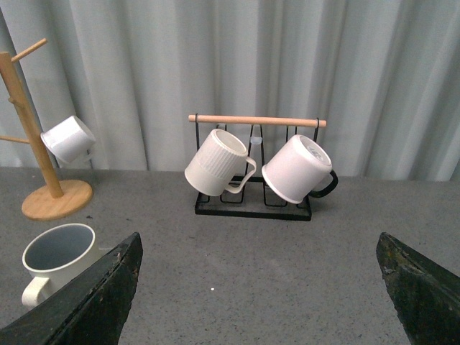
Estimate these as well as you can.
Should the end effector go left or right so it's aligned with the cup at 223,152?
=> left
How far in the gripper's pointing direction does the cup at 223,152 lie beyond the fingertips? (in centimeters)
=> 35.5 centimeters
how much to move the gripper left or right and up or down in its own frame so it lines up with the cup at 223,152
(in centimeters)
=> 2.1 centimeters to the left; 13.5 centimeters down
